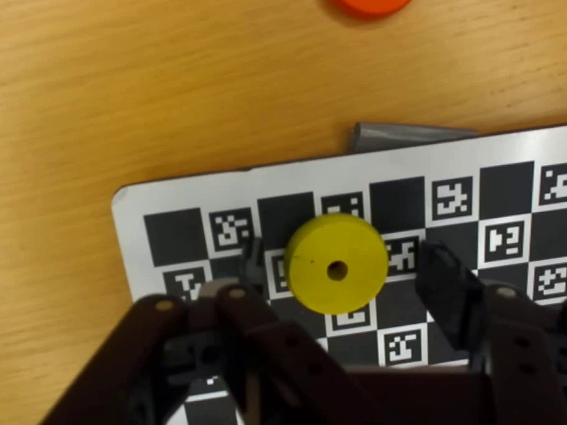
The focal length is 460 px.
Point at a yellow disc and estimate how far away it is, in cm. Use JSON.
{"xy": [319, 241], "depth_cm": 15.7}
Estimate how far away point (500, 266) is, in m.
0.175
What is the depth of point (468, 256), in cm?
17.3
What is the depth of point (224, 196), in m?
0.159
